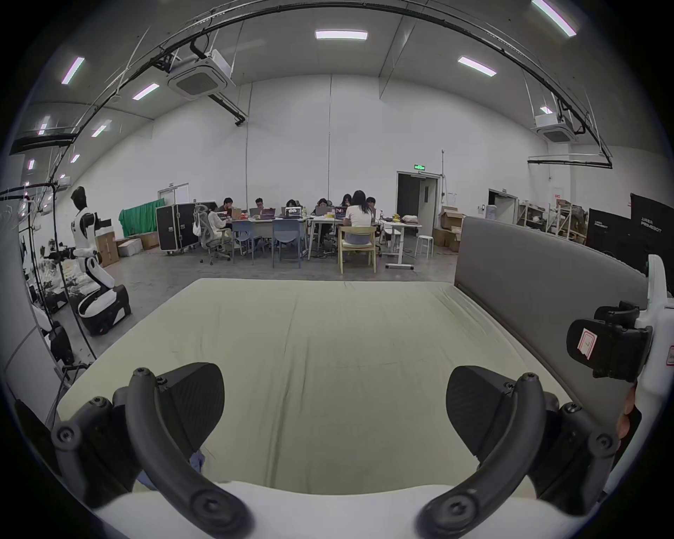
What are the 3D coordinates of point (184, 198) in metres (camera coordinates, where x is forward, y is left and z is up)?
(5.454, 5.469, 2.590)

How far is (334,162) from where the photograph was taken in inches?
210.46

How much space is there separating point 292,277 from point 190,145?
6.66 m

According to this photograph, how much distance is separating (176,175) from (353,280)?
7.44 meters

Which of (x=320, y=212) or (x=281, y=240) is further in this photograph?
(x=320, y=212)

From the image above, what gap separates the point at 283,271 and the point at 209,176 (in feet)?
16.75

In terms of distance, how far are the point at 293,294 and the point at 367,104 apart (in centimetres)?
644.1

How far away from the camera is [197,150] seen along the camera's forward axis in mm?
4932

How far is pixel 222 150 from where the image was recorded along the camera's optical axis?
16.474 feet

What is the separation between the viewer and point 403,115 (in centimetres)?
481.7

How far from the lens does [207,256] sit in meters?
3.99

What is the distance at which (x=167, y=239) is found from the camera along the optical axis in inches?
151.51

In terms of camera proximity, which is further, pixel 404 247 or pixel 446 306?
pixel 404 247

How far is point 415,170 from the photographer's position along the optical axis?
5.43 metres

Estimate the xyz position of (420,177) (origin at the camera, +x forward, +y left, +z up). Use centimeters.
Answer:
(556.8, -263.3, 298.1)

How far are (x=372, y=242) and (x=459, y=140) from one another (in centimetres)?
577.7

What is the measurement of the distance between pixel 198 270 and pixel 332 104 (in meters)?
5.82

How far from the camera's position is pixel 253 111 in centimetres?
465.4

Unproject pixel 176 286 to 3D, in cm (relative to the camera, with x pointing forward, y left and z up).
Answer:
(238.0, 242.7, -24.7)

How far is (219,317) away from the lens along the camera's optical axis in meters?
0.88

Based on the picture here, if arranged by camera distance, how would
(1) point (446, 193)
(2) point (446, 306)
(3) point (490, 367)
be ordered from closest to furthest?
(3) point (490, 367), (2) point (446, 306), (1) point (446, 193)

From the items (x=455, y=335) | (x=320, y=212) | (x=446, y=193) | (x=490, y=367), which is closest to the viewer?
(x=490, y=367)

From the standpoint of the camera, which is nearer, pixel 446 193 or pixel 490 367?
pixel 490 367
